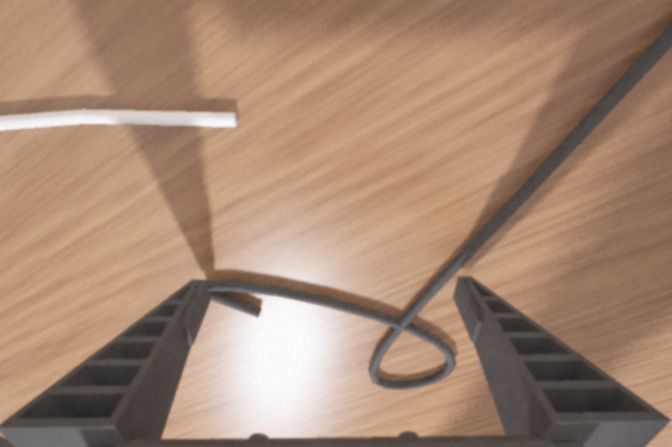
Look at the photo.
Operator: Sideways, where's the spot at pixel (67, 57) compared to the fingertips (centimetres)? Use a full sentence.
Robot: The left/right displacement of the spot at pixel (67, 57) relative to the tool tip is 7.8 cm to the left.
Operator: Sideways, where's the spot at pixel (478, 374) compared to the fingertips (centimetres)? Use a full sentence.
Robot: The left/right displacement of the spot at pixel (478, 374) relative to the tool tip is 8.1 cm to the right.
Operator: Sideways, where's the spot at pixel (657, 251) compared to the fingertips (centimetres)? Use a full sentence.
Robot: The left/right displacement of the spot at pixel (657, 251) relative to the tool tip is 13.4 cm to the right.
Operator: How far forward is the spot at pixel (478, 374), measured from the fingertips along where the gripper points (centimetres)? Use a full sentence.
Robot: Along where the gripper points, the separation between its tips and the spot at pixel (478, 374) is 0.8 cm.
